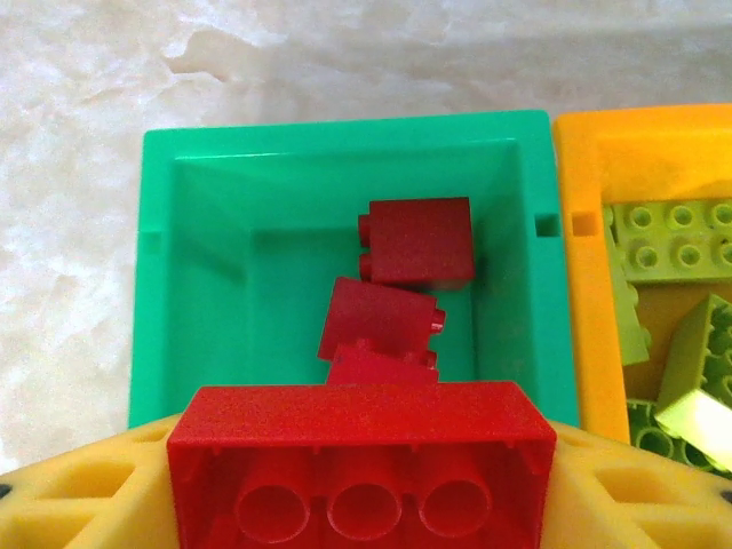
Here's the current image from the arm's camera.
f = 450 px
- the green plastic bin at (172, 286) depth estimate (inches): 5
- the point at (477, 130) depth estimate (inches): 5
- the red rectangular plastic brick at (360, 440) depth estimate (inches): 3
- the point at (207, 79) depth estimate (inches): 9
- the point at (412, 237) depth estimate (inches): 7
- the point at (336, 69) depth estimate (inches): 9
